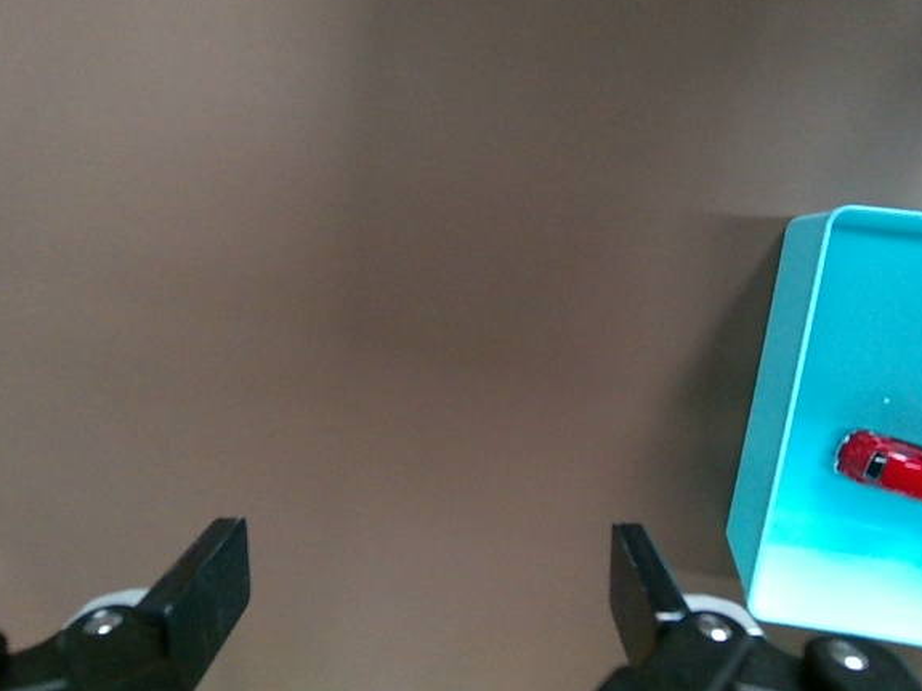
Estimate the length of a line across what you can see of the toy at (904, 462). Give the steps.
Real size ≈ 4.1 cm
Edges: (895, 492), (910, 445)
Size in the image = √((910 - 895)² + (492 - 445)²) = 49 px
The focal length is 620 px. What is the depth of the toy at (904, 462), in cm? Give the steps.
Depth = focal length · real size / size in the image = 620 · 4.1 / 49 = 51.9 cm
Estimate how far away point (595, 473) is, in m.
0.568
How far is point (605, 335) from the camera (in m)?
0.546
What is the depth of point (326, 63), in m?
0.533
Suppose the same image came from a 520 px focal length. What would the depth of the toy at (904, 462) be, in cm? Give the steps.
Depth = focal length · real size / size in the image = 520 · 4.1 / 49 = 43.5 cm
